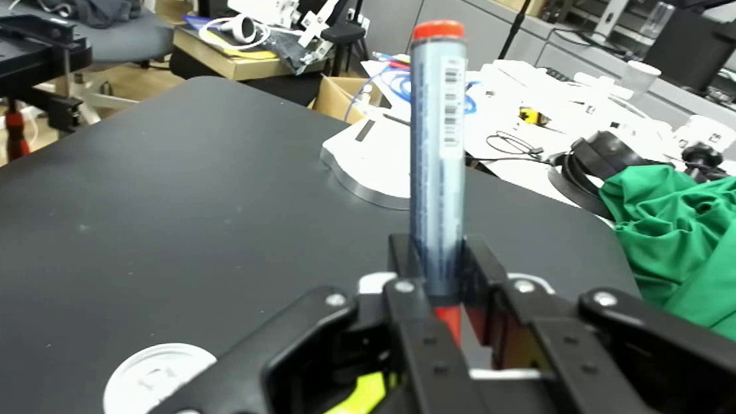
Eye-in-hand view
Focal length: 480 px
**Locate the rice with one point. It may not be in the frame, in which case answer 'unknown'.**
unknown

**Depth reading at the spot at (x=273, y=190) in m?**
0.563 meters, roughly.

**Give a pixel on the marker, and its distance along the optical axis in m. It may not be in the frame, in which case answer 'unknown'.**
(x=437, y=161), 0.163 meters

